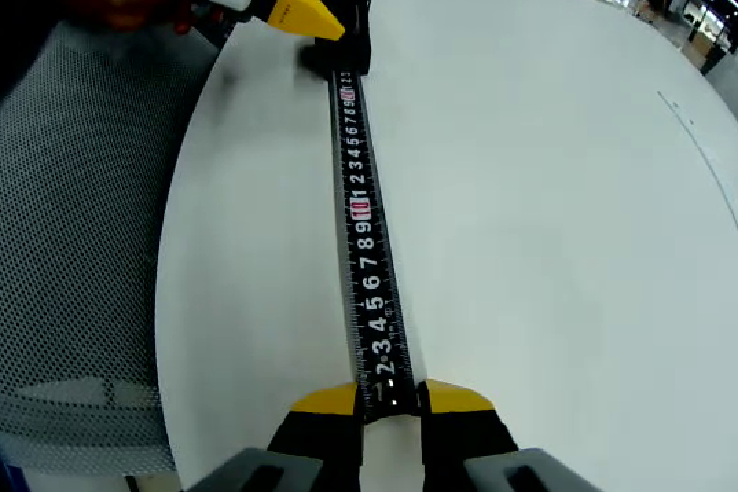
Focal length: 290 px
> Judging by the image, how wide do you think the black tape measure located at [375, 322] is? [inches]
~0.9 in.
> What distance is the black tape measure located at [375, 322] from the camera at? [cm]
~12.0 cm.
